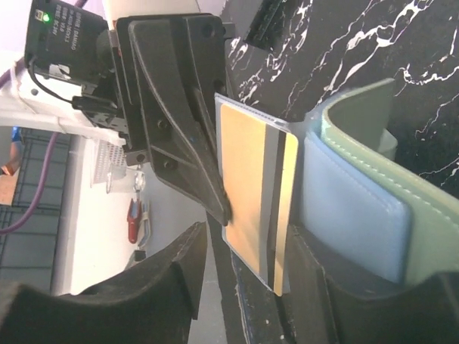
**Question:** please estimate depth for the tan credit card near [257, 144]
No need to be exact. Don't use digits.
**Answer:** fourteen centimetres

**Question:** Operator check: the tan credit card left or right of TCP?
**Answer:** right

